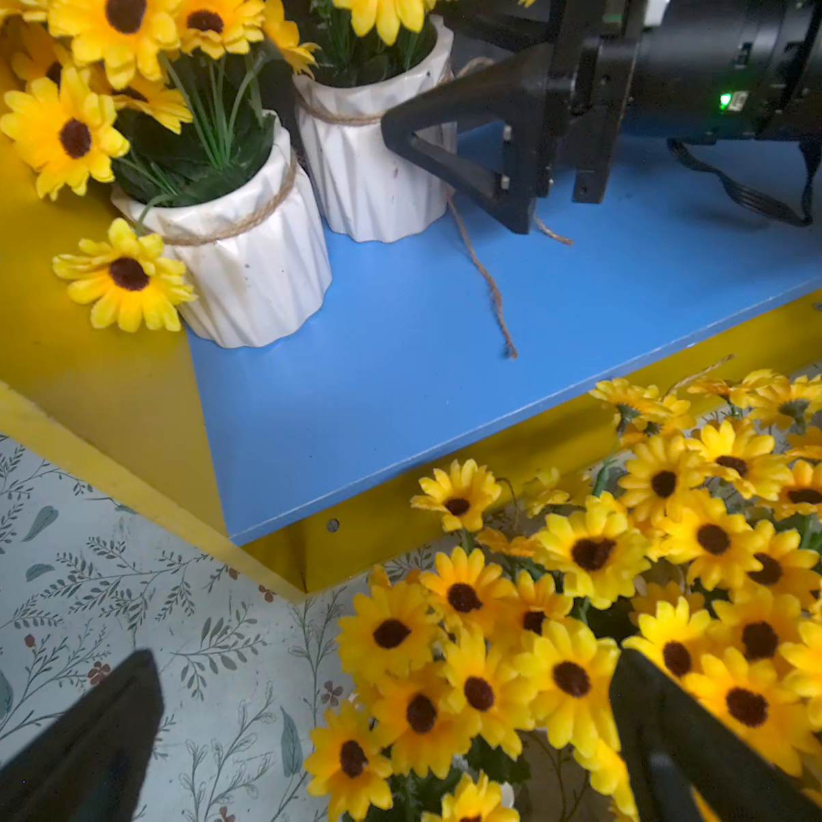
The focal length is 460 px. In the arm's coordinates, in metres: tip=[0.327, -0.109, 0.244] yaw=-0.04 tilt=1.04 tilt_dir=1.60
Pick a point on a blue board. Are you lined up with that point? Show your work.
Blue board: at (401, 397)
Spot straight below the gripper: (410, 692)
Error right in the image ~ 0.000 m
Error up in the image ~ 0.119 m
Image right, in the arm's axes = (cos(yaw), sin(yaw)) = (cos(-0.04), sin(-0.04)) = (0.999, -0.040)
Image up, in the arm's axes = (-sin(yaw), cos(yaw)) = (0.040, 0.999)
Move = error right * image right + error up * image up = 0.000 * (0.999, -0.040) + 0.119 * (0.040, 0.999) = (0.005, 0.119) m
Goal = tip + move = (0.327, -0.109) + (0.005, 0.119) = (0.332, 0.010) m
Length of the move = sqrt(0.005**2 + 0.119**2) = 0.119 m
Lined up (within 0.02 m)? 0.119 >= 0.02, so no
